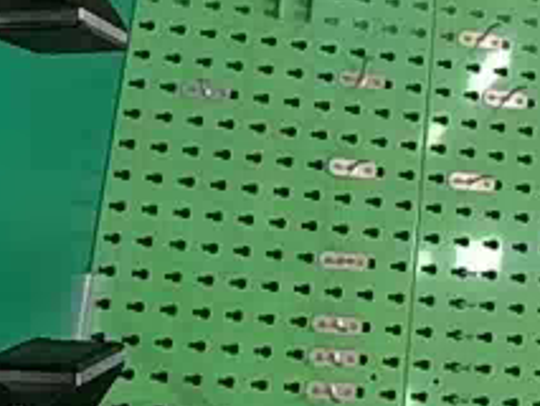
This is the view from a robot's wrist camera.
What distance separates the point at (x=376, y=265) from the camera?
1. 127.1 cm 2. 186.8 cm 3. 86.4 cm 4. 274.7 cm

3

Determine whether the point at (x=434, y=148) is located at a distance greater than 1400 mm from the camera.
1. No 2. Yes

1

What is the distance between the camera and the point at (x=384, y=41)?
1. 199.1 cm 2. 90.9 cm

2

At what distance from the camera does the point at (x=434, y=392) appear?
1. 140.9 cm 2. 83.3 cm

2

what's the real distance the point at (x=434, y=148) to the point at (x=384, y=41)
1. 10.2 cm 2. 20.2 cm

2

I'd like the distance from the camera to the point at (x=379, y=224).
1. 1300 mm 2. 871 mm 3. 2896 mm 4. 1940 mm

2

